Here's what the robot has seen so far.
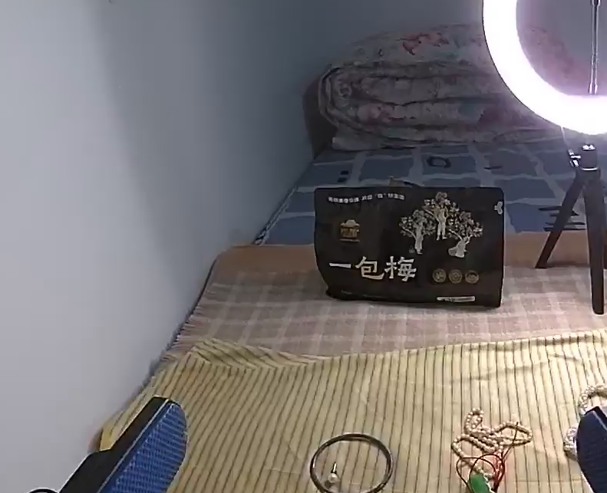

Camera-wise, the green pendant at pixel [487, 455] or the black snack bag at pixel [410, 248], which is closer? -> green pendant
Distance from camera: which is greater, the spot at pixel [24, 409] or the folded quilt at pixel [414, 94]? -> folded quilt at pixel [414, 94]
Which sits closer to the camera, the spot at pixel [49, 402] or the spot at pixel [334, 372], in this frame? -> spot at pixel [49, 402]
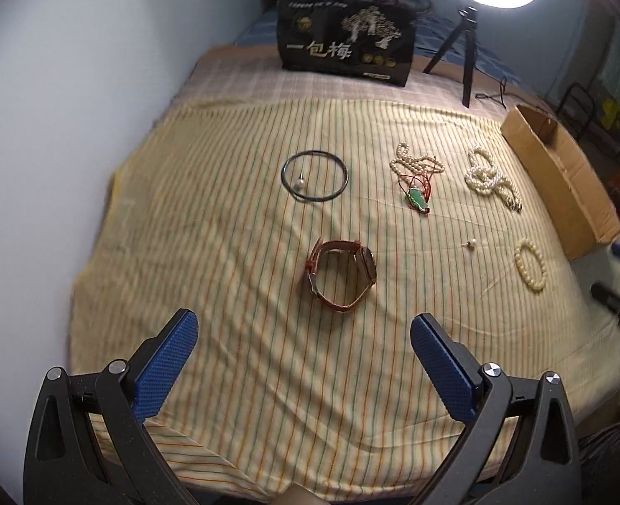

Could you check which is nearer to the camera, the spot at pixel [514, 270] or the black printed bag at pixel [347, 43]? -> spot at pixel [514, 270]
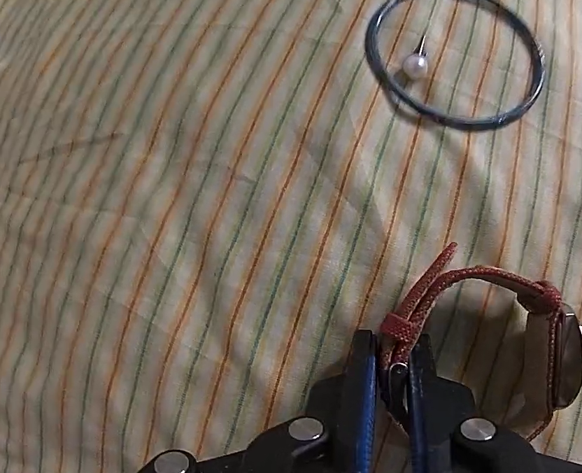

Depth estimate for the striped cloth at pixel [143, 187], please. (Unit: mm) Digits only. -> 150
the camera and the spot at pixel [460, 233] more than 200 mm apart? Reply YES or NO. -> NO
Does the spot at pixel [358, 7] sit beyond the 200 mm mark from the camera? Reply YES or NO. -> NO
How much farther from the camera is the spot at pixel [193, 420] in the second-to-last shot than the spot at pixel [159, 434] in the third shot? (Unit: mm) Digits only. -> 39
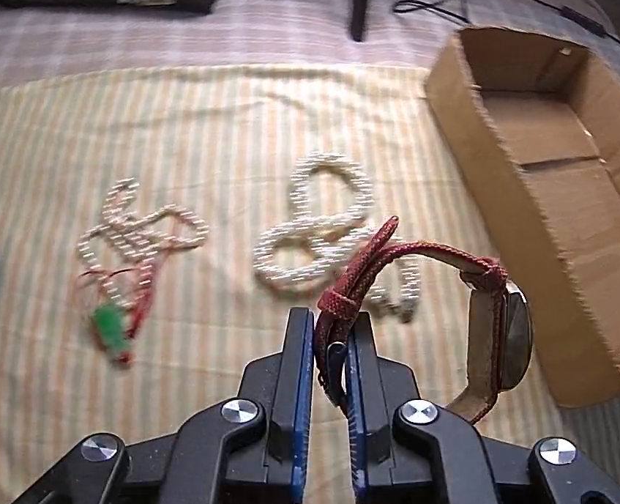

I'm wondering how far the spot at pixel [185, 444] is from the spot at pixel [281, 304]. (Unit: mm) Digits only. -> 166
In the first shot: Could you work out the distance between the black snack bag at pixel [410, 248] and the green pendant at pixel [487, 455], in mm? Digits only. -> 275
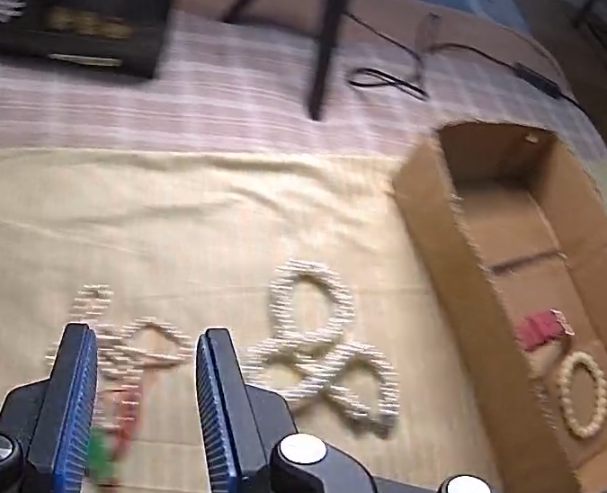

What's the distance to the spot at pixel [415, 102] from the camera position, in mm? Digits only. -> 499
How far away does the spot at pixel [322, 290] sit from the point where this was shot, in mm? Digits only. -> 343
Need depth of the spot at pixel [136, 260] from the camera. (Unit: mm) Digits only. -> 302
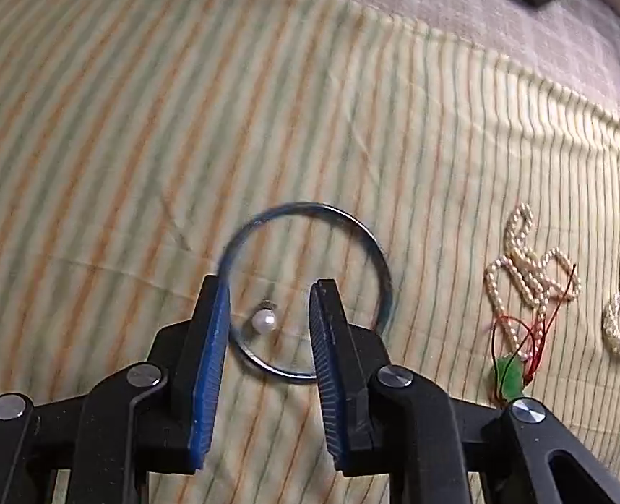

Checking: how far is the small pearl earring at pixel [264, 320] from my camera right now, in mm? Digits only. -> 165
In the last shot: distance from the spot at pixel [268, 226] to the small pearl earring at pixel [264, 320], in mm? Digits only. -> 37
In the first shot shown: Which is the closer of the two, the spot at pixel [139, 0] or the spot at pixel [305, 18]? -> spot at pixel [139, 0]
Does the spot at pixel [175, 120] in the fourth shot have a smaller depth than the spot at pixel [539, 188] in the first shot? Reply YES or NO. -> YES
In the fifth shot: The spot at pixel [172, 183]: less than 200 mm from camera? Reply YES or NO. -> NO
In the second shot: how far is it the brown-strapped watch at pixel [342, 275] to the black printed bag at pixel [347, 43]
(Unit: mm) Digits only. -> 382
